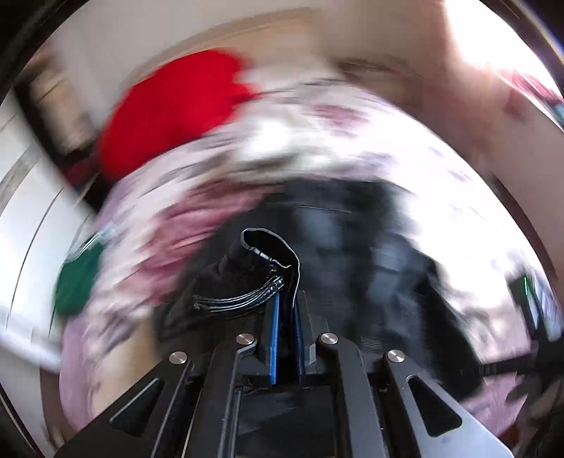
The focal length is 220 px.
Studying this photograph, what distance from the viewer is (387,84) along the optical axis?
1.126 metres

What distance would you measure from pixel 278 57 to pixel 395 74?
851 millimetres

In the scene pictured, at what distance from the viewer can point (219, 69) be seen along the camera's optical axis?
3.276 ft

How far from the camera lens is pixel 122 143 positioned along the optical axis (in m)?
0.862

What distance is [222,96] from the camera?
978 mm

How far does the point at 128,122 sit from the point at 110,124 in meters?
0.212

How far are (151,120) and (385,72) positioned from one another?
5.159 feet

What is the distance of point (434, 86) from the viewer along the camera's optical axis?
0.884 m

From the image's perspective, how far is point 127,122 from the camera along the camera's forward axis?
2.882ft

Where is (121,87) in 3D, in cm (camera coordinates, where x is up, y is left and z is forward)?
(123.2, 129.2, 113.3)

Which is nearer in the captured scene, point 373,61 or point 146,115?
point 146,115

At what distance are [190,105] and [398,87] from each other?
4.610 feet

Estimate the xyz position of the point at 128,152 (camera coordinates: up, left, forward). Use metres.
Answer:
(0.419, 0.741, 0.843)

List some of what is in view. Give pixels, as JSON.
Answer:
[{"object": "black garment", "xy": [247, 282]}, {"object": "bed", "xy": [353, 141]}]

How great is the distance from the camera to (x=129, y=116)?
34.80 inches

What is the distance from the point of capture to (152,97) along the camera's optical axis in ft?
2.864
